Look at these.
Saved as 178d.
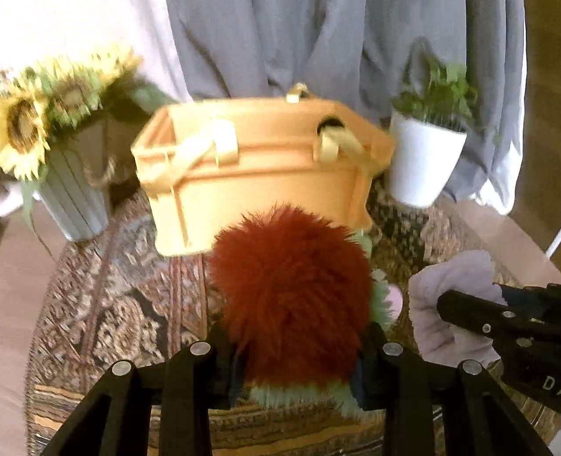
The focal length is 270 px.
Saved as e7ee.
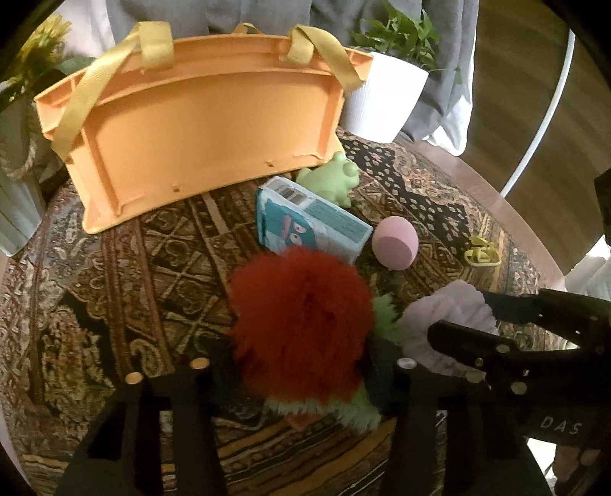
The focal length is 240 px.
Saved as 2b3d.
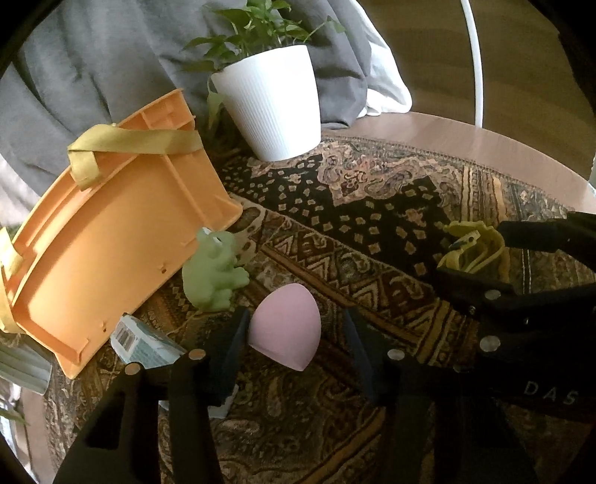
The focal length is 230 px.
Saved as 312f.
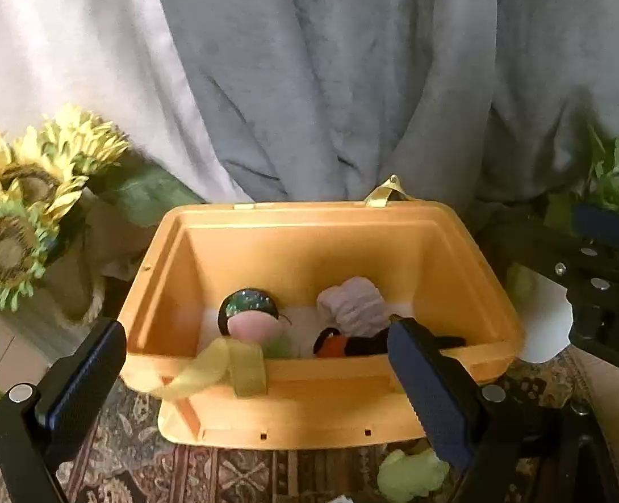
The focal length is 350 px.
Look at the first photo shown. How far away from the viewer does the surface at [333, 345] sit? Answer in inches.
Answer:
~3.1 inches
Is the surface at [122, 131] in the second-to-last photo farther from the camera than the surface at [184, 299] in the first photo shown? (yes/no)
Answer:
no
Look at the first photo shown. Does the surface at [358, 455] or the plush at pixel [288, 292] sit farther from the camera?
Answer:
the surface at [358, 455]
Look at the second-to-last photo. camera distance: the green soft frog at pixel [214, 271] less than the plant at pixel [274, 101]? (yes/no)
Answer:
yes
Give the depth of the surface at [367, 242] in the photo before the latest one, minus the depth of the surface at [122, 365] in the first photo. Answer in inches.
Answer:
3.8 inches
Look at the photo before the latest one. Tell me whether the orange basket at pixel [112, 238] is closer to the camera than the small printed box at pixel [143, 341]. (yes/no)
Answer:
no
